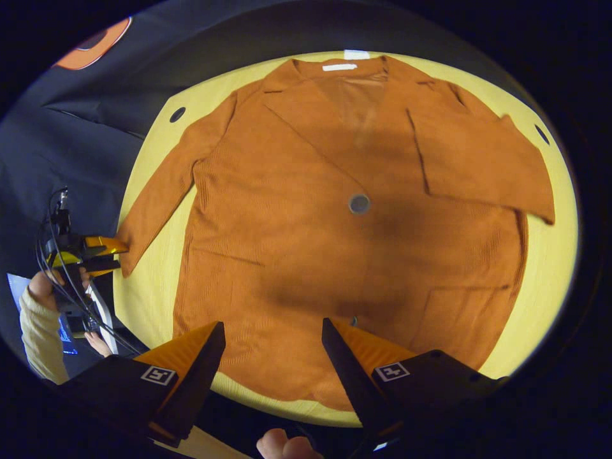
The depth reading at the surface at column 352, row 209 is 204 mm.
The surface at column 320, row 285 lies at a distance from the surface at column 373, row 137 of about 200 mm.
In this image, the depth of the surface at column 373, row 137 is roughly 214 mm.
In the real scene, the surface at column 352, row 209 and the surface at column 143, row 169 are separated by 508 mm, point to point.
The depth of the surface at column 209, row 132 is 305 mm.
